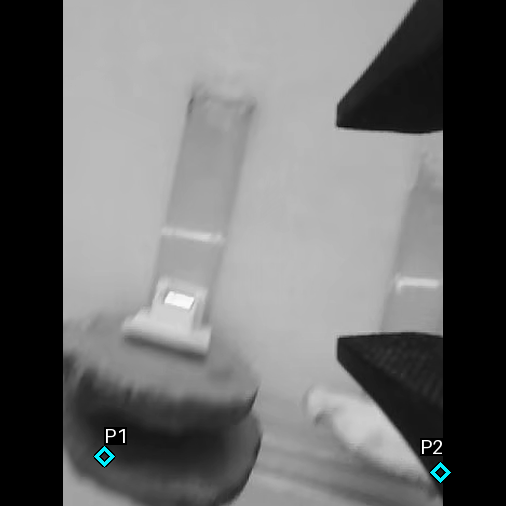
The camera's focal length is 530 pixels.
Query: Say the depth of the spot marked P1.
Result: Roughly 7.8 inches.
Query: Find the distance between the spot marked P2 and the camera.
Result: Roughly 3.0 inches.
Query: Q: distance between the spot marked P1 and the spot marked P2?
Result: Roughly 6.0 inches.
